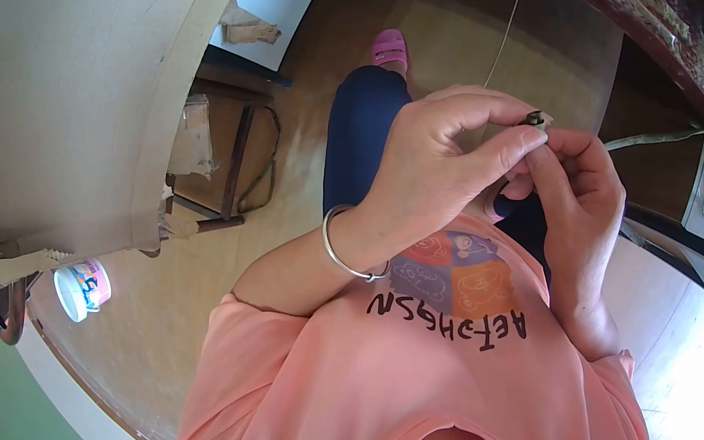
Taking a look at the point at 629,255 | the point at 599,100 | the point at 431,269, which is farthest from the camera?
the point at 629,255

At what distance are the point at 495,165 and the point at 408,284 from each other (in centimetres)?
14.7

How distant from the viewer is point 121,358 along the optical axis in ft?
5.048

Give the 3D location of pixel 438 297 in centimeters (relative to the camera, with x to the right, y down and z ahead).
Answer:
(7.9, 6.9, 25.5)

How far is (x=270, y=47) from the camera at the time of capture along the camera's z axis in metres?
0.575

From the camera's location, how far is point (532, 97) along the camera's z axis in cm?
66.4

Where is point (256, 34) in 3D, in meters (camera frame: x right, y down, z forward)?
(-0.170, -0.333, 0.434)

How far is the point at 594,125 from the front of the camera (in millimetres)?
610

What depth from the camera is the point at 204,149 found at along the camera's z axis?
42.5 centimetres

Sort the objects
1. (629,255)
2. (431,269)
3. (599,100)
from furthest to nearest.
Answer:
(629,255) → (599,100) → (431,269)

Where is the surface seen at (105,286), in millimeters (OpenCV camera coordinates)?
(-1432, 350, 1249)

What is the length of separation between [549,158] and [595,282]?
8.7 centimetres

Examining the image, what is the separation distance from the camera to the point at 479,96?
13.8 cm

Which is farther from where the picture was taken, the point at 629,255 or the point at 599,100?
the point at 629,255

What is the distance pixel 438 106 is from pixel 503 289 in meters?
0.185

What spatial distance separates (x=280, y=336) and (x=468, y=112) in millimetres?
220

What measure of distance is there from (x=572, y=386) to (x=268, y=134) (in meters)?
0.911

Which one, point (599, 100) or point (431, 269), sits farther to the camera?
point (599, 100)

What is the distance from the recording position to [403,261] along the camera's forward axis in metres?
0.290

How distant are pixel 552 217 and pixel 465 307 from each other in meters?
0.136

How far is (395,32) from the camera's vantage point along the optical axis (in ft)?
2.292

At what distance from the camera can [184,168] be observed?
43.3 cm
